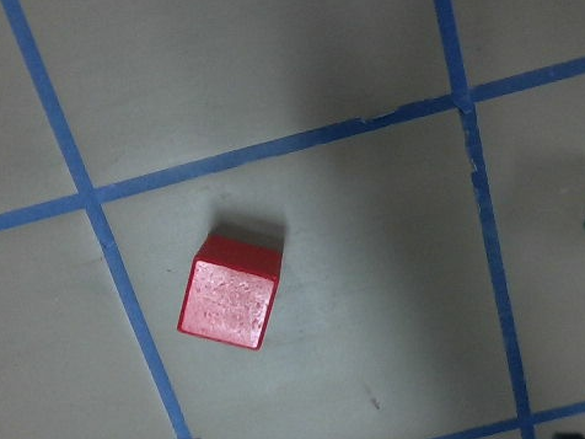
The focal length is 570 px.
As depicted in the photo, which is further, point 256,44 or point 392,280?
point 392,280

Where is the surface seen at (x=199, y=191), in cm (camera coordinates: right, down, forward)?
(-5.8, -1.8, 36.4)

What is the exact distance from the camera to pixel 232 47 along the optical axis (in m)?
0.341

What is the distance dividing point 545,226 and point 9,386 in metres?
0.380

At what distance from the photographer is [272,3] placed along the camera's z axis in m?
0.334

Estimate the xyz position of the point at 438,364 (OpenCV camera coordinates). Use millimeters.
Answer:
(103, 102, 393)

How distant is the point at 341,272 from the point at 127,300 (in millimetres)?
143

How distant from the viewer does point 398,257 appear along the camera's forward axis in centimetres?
37.3

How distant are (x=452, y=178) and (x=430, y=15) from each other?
9.9 centimetres

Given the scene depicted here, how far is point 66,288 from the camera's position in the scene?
38.2 cm

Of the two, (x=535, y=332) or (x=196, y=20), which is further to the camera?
(x=535, y=332)

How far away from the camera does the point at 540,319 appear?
382mm

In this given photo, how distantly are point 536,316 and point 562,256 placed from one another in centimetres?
4.6

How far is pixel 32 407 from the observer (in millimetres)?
406

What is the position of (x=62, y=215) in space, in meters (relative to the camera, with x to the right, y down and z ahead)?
(-0.145, -0.002, 0.369)

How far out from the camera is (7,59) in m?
0.345

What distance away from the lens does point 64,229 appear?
37.2 centimetres

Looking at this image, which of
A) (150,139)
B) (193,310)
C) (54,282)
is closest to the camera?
(193,310)

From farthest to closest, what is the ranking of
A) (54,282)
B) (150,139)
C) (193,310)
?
1. (54,282)
2. (150,139)
3. (193,310)

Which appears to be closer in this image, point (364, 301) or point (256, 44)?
point (256, 44)

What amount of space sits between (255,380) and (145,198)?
0.479ft

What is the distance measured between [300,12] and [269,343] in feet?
0.699

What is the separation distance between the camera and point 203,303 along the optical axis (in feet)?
1.087
